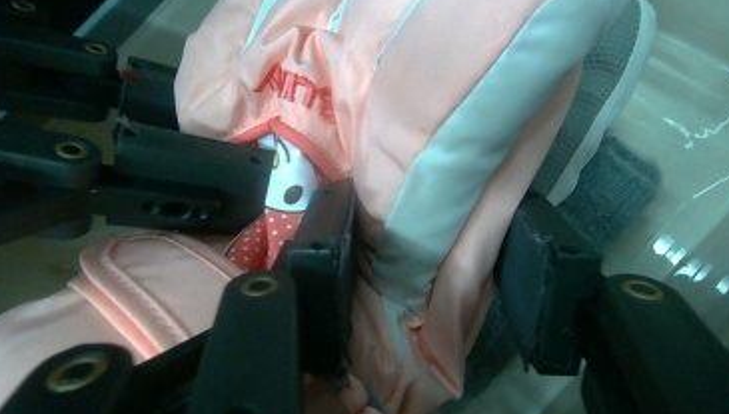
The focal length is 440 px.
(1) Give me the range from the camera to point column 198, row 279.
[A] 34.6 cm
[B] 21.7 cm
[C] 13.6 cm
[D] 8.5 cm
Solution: [D]
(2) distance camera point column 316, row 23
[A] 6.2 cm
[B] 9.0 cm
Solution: [B]
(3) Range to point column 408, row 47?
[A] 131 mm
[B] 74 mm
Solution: [B]
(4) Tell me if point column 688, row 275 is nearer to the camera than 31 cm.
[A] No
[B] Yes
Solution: [B]
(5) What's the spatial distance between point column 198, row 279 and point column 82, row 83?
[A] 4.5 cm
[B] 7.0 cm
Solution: [B]
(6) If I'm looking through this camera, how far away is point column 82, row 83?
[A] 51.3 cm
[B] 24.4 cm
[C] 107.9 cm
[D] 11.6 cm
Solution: [D]
